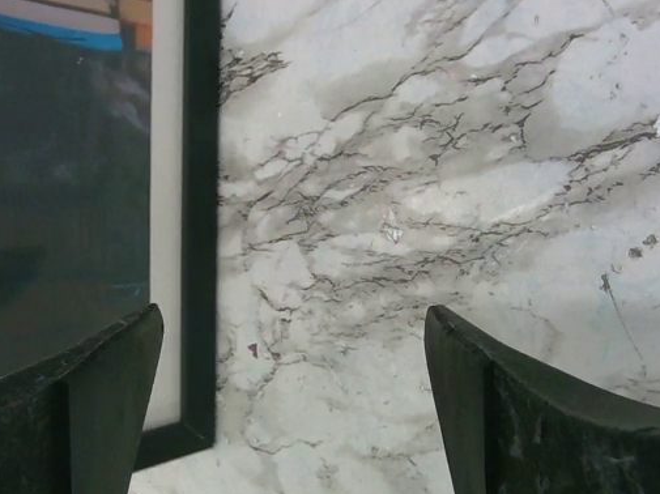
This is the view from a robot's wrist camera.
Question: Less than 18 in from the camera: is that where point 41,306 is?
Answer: yes

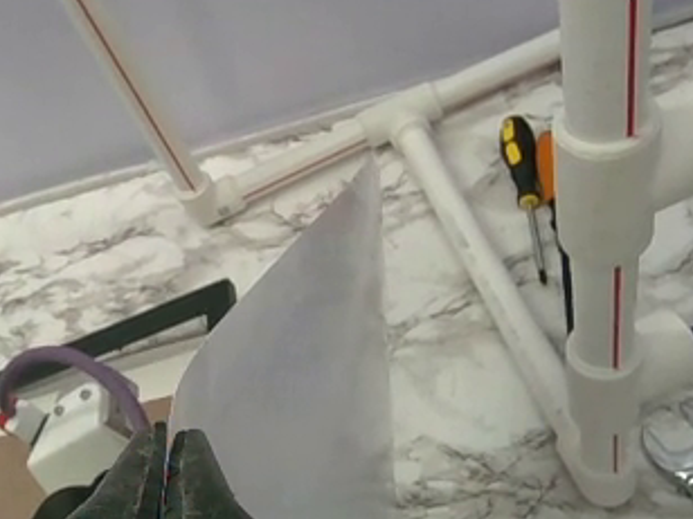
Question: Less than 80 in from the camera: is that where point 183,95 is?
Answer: yes

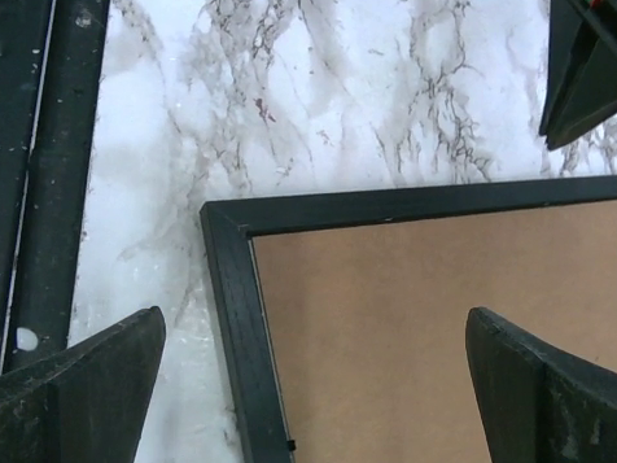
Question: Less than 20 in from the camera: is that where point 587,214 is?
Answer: yes

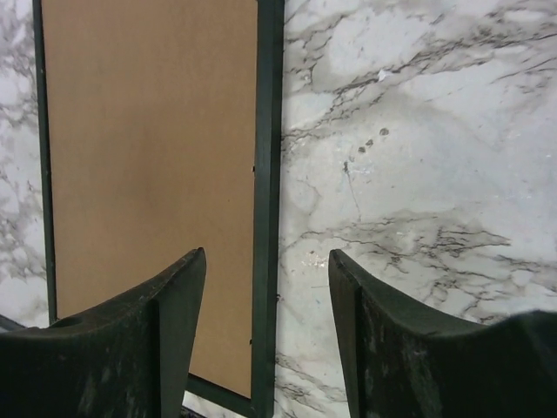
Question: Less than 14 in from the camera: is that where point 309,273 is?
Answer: yes

